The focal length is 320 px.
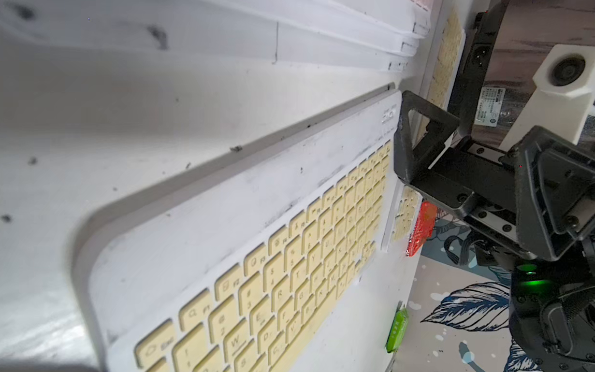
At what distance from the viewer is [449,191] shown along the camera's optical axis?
283 mm

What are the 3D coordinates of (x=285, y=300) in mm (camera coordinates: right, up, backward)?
(-7, -58, -172)

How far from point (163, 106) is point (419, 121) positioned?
275mm

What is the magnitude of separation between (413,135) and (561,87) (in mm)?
103

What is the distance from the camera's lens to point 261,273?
14.4 cm

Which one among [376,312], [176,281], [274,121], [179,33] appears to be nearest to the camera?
[179,33]

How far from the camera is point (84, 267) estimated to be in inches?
2.90

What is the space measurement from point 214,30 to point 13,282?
72mm

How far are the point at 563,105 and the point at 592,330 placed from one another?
0.184m

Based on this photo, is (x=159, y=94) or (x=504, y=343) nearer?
(x=159, y=94)

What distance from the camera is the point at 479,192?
0.273m

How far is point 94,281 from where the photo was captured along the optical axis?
0.251ft

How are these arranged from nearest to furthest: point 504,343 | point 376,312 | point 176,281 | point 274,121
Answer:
point 176,281, point 274,121, point 376,312, point 504,343

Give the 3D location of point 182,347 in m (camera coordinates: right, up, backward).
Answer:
(-0.041, -0.054, -0.110)

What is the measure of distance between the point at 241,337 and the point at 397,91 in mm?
198

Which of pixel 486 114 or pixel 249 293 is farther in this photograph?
pixel 486 114

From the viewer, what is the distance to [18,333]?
0.209 feet

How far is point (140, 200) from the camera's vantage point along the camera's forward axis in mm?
82

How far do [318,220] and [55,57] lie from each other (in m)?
0.145

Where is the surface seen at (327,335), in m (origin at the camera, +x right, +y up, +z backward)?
(0.024, -0.113, -0.262)

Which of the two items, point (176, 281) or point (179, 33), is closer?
point (179, 33)

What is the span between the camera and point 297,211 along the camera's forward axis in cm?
15.9

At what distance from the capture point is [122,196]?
78mm
